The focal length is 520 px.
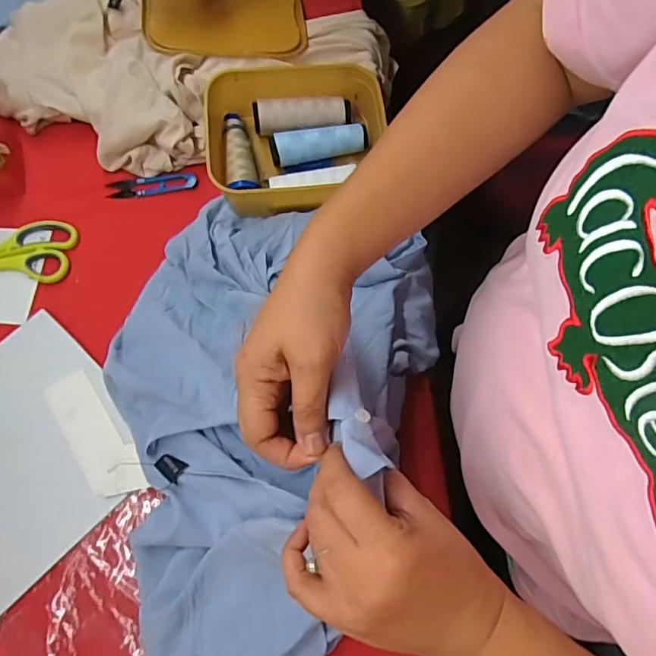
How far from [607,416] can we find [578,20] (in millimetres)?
223

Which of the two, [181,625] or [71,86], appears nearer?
[181,625]

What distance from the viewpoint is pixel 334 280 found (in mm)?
340

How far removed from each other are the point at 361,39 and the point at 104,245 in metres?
0.420

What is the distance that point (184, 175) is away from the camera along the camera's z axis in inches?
24.21

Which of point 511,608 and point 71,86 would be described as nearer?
point 511,608

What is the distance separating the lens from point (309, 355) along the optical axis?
322 mm

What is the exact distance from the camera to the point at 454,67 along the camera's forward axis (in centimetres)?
33.6

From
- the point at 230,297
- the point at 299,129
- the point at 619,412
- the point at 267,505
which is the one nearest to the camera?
the point at 619,412

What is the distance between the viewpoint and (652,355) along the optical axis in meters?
0.200

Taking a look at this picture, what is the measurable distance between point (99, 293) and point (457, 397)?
0.398 m

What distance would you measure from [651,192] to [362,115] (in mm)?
500

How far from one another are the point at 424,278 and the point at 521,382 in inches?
10.76

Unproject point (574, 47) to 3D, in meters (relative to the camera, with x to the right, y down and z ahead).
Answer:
(0.142, -0.162, 0.280)

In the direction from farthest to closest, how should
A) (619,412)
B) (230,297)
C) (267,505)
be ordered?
(230,297), (267,505), (619,412)

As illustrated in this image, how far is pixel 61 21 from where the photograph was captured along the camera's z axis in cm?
63.3

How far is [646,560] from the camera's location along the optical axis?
8.11 inches

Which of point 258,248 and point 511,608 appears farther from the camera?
point 258,248

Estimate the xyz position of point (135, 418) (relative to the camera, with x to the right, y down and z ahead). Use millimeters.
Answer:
(-183, 85, 520)

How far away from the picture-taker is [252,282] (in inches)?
21.24

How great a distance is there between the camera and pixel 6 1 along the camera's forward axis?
0.655 metres

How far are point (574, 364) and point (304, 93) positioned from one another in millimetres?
505

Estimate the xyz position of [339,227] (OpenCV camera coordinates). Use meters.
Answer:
(0.009, -0.068, 0.343)
